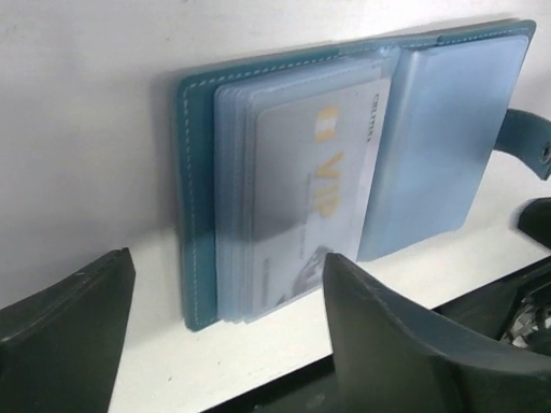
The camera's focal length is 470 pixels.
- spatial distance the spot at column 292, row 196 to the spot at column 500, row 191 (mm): 170
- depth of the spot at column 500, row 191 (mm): 276
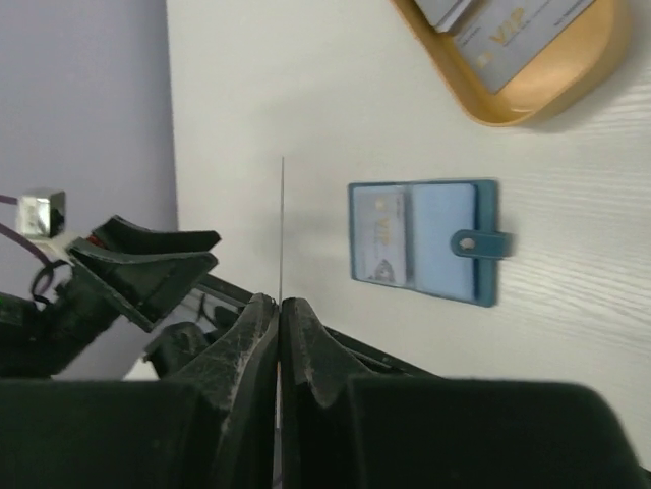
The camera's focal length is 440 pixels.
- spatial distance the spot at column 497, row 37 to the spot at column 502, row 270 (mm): 178
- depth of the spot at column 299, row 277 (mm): 558
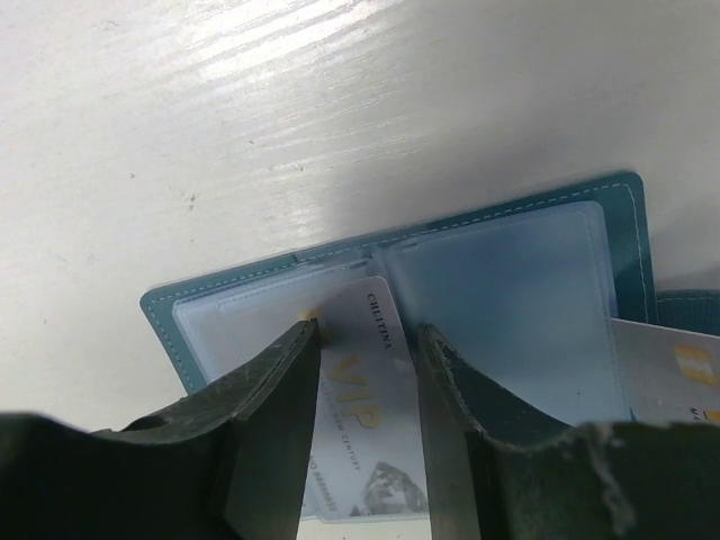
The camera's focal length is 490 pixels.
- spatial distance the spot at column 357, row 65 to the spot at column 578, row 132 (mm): 61
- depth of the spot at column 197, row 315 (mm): 165
